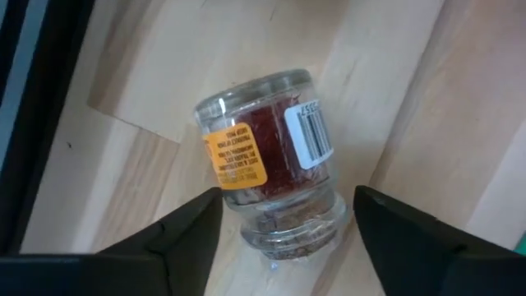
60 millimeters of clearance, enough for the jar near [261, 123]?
Yes
